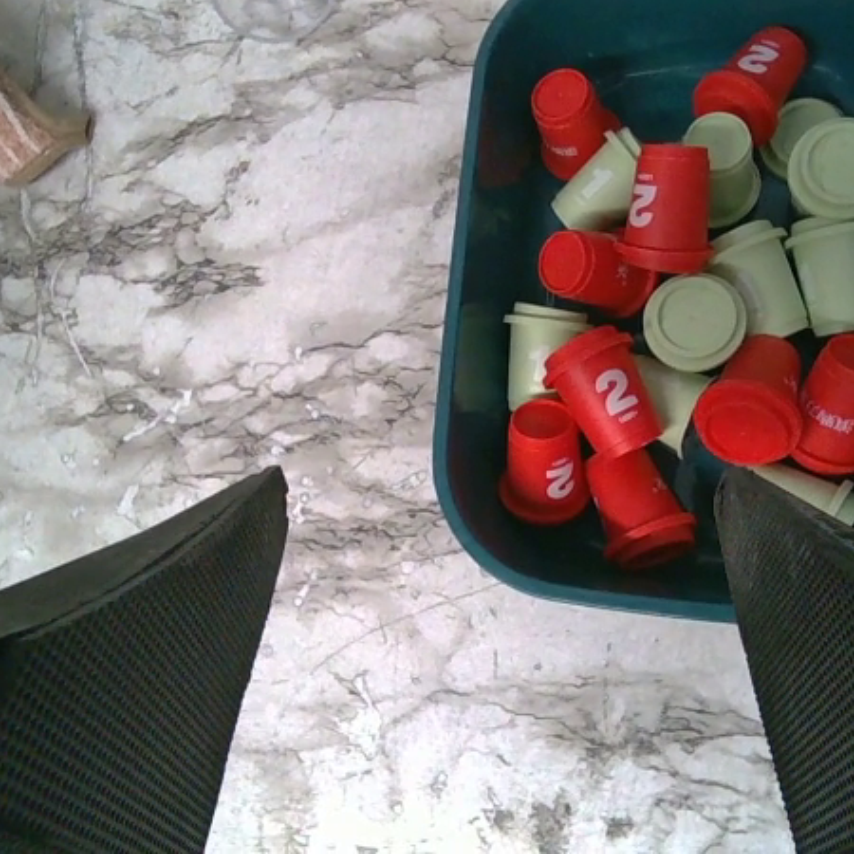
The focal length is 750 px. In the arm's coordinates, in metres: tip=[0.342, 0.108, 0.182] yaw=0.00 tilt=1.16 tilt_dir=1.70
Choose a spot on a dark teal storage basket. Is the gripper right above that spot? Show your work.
Dark teal storage basket: pixel (646, 18)
Where the gripper would land: (607, 542)
Error right in the image ≈ 0.026 m
Error up in the image ≈ 0.213 m
Image right, in the arm's axes = (cos(yaw), sin(yaw)) = (cos(0.00), sin(0.00)) = (1.000, 0.000)
Image up, in the arm's axes = (-sin(yaw), cos(yaw)) = (0.000, 1.000)
Move = error right · image right + error up · image up = 0.026 · (1.000, 0.000) + 0.213 · (0.000, 1.000) = (0.026, 0.213) m
Goal = tip + move = (0.342, 0.108) + (0.026, 0.213) = (0.368, 0.321) m
Length of the move = √(0.026² + 0.213²) = 0.215 m
Lined up (within 0.02 m)? 0.215 ≥ 0.02, so no
